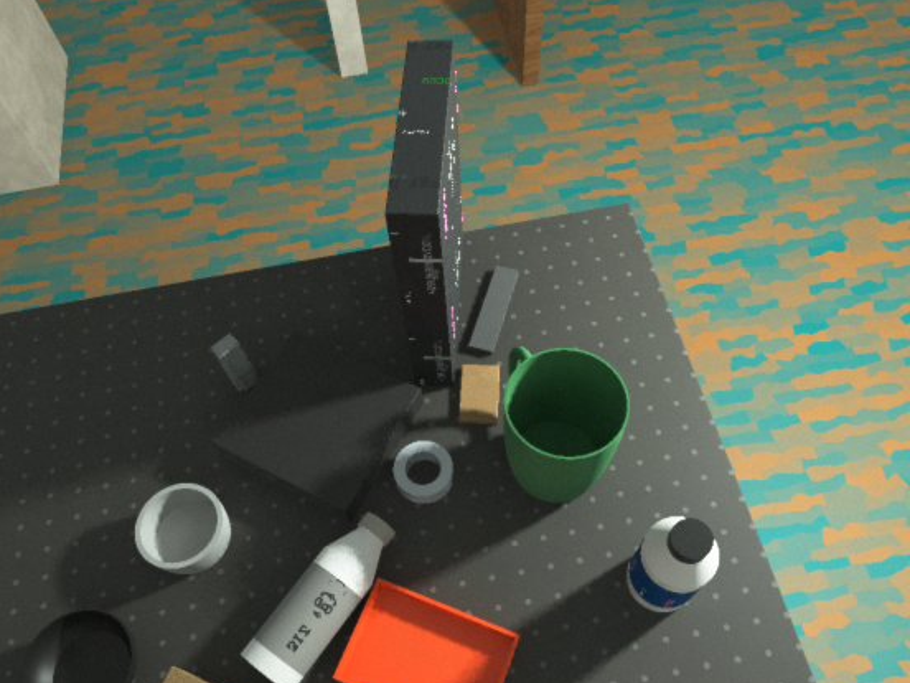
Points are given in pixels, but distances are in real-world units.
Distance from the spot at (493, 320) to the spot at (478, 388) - 0.077 meters
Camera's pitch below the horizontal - 58 degrees
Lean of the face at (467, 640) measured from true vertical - 90 degrees
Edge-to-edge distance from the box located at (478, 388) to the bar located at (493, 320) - 0.015 meters
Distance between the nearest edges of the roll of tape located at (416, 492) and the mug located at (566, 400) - 0.049 meters
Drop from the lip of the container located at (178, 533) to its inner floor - 0.027 meters
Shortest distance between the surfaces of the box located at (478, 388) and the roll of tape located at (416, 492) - 0.035 meters
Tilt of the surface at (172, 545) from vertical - 90 degrees
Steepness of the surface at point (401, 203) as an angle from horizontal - 0 degrees
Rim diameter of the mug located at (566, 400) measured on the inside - 0.092 meters
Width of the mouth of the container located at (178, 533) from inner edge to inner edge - 0.065 meters
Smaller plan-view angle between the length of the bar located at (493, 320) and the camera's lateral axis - 73 degrees
